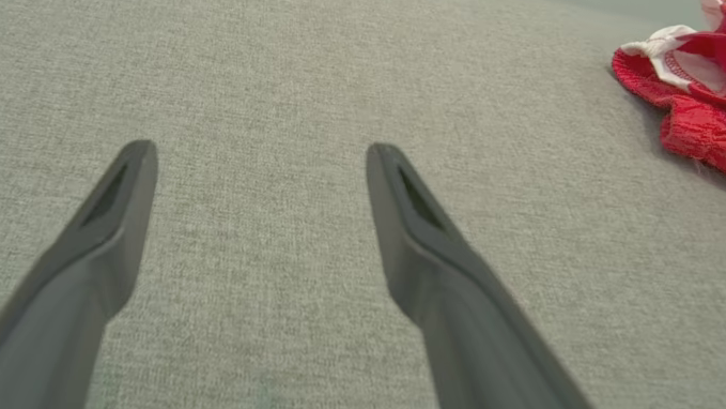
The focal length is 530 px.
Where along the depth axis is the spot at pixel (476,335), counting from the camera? About 0.074 m.
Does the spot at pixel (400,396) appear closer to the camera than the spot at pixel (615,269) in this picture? Yes.
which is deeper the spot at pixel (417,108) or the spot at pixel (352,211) The spot at pixel (417,108).
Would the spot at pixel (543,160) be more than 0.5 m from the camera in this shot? No.
